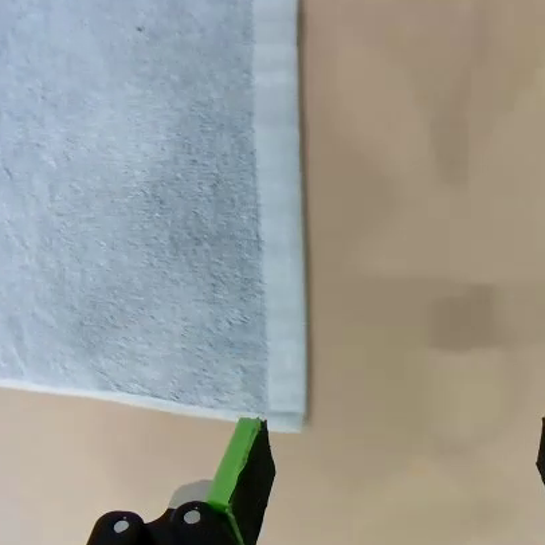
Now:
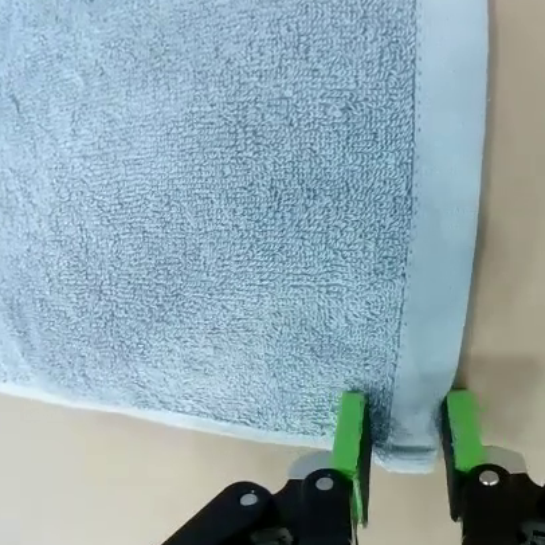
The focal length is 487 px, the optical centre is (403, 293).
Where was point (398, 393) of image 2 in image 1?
[270, 372]
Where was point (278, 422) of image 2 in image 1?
[193, 398]
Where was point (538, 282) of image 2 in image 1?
[350, 294]
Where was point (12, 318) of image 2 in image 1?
[10, 328]
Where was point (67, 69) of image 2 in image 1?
[42, 154]
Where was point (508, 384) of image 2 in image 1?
[341, 366]
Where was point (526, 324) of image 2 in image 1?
[346, 323]
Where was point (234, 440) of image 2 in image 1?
[166, 411]
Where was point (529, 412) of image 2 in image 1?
[361, 388]
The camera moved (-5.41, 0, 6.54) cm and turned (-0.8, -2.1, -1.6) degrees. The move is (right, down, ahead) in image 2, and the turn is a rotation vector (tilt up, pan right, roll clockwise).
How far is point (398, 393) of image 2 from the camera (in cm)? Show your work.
Same point in image 1: (270, 372)
Lens distortion: too large to triangulate
Depth ≈ 15.5 cm
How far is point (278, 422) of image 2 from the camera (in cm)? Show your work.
Same point in image 1: (193, 398)
Lens distortion: too large to triangulate
Depth ≈ 16.4 cm
